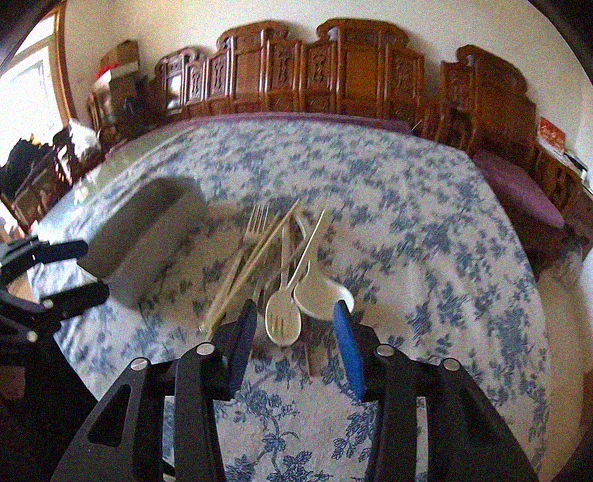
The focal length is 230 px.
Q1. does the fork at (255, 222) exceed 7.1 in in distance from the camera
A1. yes

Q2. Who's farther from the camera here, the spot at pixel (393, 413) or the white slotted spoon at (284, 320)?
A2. Probably the white slotted spoon at (284, 320).

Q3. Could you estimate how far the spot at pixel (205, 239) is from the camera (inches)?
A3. About 11.5 in from the camera.

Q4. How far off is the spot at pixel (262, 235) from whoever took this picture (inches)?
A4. I'd say 11.3 in.

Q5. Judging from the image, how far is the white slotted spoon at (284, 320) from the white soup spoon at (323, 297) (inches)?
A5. About 1.7 in.

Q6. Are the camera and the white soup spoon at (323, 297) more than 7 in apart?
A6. yes

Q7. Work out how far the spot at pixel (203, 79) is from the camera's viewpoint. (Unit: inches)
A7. Depth: 47.8 in.

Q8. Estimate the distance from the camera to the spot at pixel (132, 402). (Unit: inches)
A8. 1.8 in from the camera.

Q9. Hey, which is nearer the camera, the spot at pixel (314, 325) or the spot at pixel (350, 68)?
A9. I'd say the spot at pixel (314, 325).

